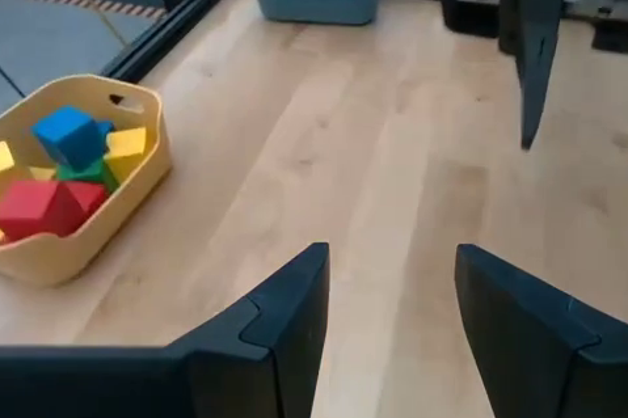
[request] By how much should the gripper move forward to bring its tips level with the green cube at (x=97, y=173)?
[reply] 19.1cm.
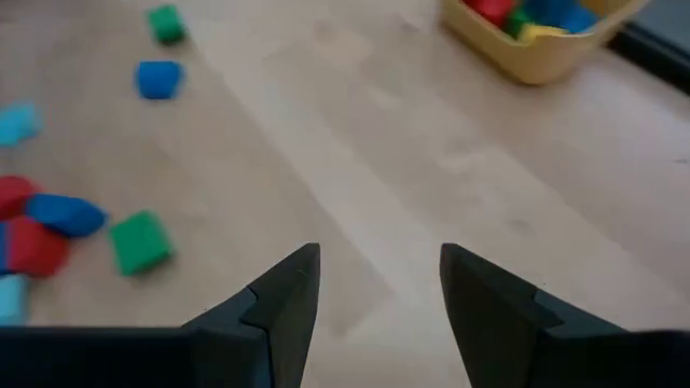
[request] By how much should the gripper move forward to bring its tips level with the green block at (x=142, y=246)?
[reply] 11.1cm.
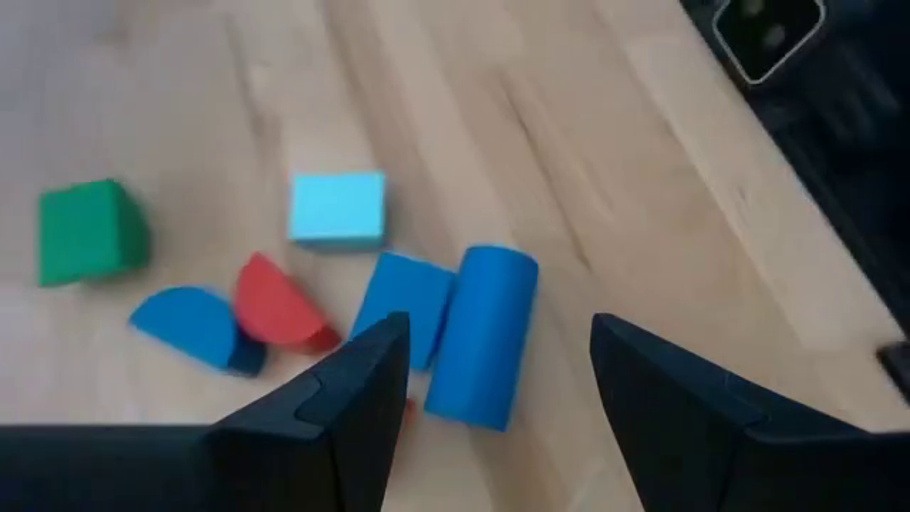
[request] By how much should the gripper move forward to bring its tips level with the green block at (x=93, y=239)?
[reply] 6.5cm.
